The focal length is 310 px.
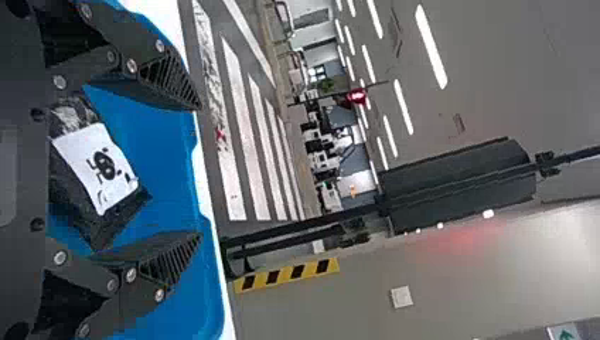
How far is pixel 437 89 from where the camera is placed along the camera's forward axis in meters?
4.620

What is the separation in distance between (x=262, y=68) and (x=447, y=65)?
3.262 meters

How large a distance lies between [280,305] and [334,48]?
8.466 meters

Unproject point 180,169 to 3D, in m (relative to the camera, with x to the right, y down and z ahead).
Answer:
(-0.136, 0.001, 0.334)

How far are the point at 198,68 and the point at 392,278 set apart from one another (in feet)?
7.507

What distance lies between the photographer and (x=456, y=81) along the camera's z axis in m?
3.977

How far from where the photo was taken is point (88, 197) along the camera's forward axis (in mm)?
232

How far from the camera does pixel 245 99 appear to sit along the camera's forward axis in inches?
154.02

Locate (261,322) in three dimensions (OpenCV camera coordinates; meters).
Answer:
(-0.318, 1.117, 2.224)

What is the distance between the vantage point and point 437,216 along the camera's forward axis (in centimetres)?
155.7

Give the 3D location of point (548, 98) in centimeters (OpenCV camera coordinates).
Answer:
(197.5, -56.9, 247.0)

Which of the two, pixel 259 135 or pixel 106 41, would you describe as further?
pixel 259 135

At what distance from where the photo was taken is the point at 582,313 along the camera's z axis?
190.5 centimetres

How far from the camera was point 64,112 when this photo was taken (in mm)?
231

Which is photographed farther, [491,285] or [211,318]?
[491,285]

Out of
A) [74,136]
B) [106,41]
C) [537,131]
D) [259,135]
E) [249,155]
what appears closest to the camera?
[106,41]

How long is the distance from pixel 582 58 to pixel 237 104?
3.002 metres

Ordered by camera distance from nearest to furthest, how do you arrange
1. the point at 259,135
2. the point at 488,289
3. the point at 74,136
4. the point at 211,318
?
the point at 74,136 → the point at 211,318 → the point at 488,289 → the point at 259,135

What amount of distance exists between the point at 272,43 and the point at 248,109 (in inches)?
149.81

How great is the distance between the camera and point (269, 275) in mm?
2287

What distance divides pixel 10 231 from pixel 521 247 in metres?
2.511

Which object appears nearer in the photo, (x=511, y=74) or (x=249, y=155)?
(x=511, y=74)

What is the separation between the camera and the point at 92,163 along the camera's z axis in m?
0.243
